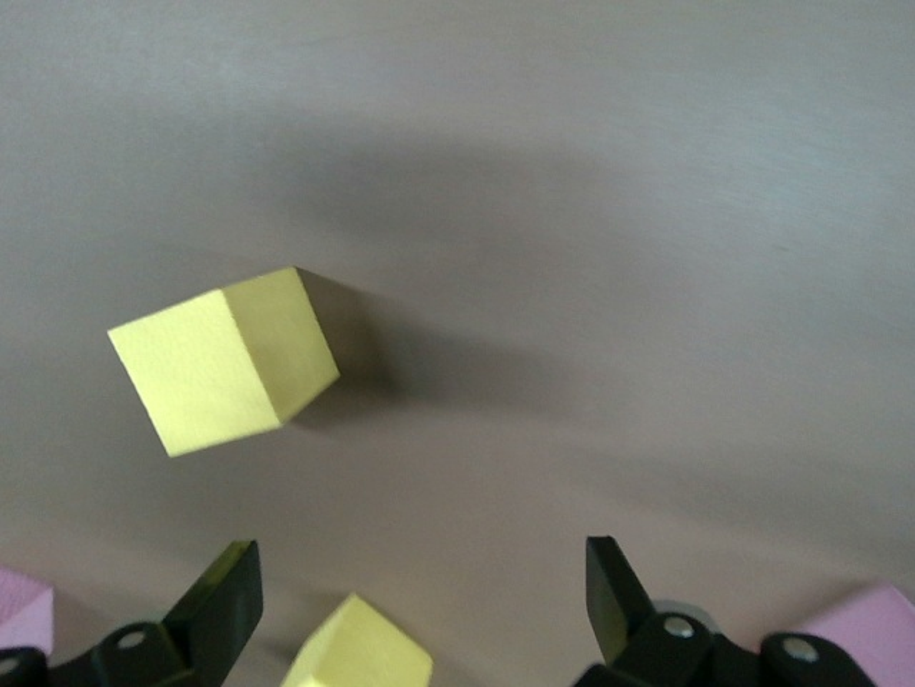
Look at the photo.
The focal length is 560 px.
Prompt: If I tell you to grab whichever is farther right in the image, which do you take, the pink block at (26, 600) or the yellow block at (230, 361)? Answer in JSON.
Response: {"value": "the yellow block"}

Prompt: Suppose each object is pasted where the other one was. Is the pink block at (26, 600) now to the left or right of the yellow block at (230, 361)? Answer in JSON.
Response: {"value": "right"}

Prompt: If this photo were converted to a disparity image with closer points shown lighter, which would be darker, the pink block at (26, 600) or the yellow block at (230, 361)? Answer in JSON.
Response: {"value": "the pink block"}

Prompt: First claim: the pink block at (26, 600) is not nearer the camera than the yellow block at (230, 361). Second claim: the yellow block at (230, 361) is not nearer the camera than the pink block at (26, 600). Which is accurate, the first claim or the second claim? Answer in JSON.
Response: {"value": "the first claim"}

